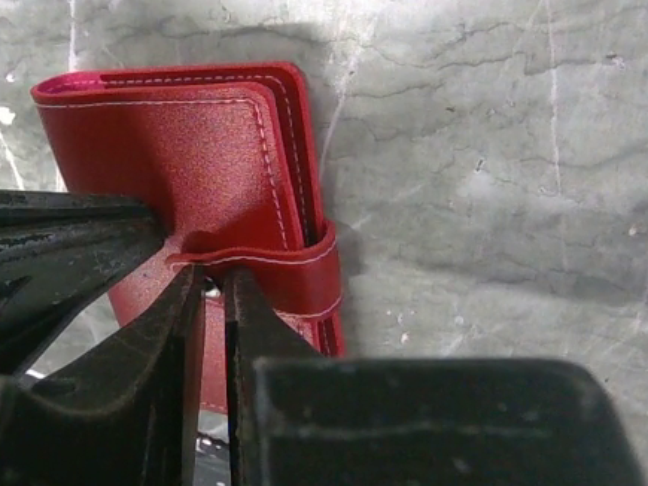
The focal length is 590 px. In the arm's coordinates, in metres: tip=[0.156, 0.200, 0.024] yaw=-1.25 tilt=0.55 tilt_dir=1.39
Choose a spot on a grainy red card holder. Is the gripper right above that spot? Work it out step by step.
Grainy red card holder: at (209, 145)
Spot straight below the gripper: (233, 262)
Error right in the image ≈ -0.006 m
Error up in the image ≈ 0.033 m
Image right, in the arm's axes = (cos(yaw), sin(yaw)) = (cos(-1.25), sin(-1.25)) = (0.315, -0.949)
Image up, in the arm's axes = (-sin(yaw), cos(yaw)) = (0.949, 0.315)
Move = error right × image right + error up × image up = -0.006 × (0.315, -0.949) + 0.033 × (0.949, 0.315) = (0.029, 0.016) m
Target = tip + move = (0.156, 0.200) + (0.029, 0.016) = (0.185, 0.216) m
Distance to move = √(0.029² + 0.016²) = 0.033 m
Lined up (within 0.02 m)? 0.033 ≥ 0.02, so no
